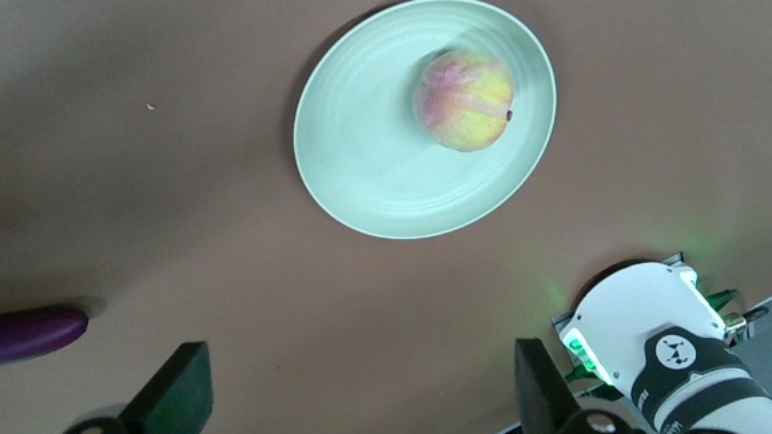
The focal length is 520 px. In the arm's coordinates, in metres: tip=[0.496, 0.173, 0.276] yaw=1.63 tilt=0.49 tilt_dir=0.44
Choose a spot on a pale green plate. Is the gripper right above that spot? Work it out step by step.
Pale green plate: pixel (371, 167)
Spot straight below the gripper: (307, 47)
Gap right in the image: about 0.046 m
Gap up in the image: about -0.110 m
Image right, in the arm's axes = (cos(yaw), sin(yaw)) = (cos(1.63), sin(1.63)) = (-0.059, 0.998)
Image up, in the arm's axes = (-sin(yaw), cos(yaw)) = (-0.998, -0.059)
Move = gap right * image right + gap up * image up = 0.046 * (-0.059, 0.998) + (-0.110) * (-0.998, -0.059) = (0.107, 0.052) m
Goal = tip + move = (0.496, 0.173) + (0.107, 0.052) = (0.603, 0.225) m
Distance to move = sqrt(0.107^2 + 0.052^2) = 0.119 m
Lined up (within 0.02 m)? 0.119 >= 0.02, so no
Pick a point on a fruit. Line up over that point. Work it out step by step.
Fruit: pixel (464, 94)
Spot straight below the gripper: (307, 47)
Gap right in the image: about 0.104 m
Gap up in the image: about -0.018 m
Image right, in the arm's axes = (cos(yaw), sin(yaw)) = (cos(1.63), sin(1.63)) = (-0.059, 0.998)
Image up, in the arm's axes = (-sin(yaw), cos(yaw)) = (-0.998, -0.059)
Move = gap right * image right + gap up * image up = 0.104 * (-0.059, 0.998) + (-0.018) * (-0.998, -0.059) = (0.012, 0.105) m
Goal = tip + move = (0.496, 0.173) + (0.012, 0.105) = (0.508, 0.278) m
Distance to move = sqrt(0.012^2 + 0.105^2) = 0.106 m
Lined up before moving (within 0.02 m)? 0.106 >= 0.02, so no
